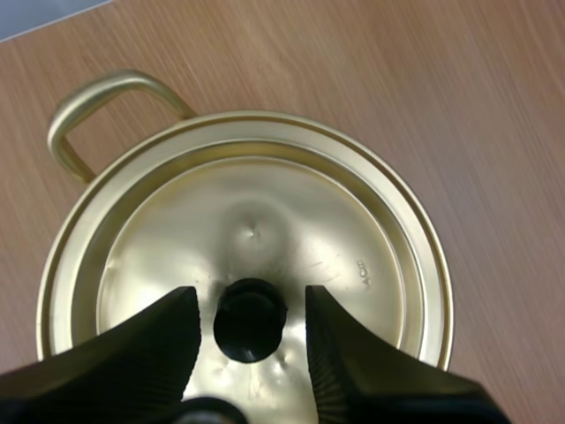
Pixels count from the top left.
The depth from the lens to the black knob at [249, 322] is twelve centimetres.
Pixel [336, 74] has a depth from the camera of twenty-seven centimetres.
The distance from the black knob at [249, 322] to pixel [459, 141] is twenty-two centimetres.
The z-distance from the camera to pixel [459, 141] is twenty-six centimetres.
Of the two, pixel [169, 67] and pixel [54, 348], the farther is pixel [169, 67].
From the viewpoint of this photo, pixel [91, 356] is seven centimetres away.
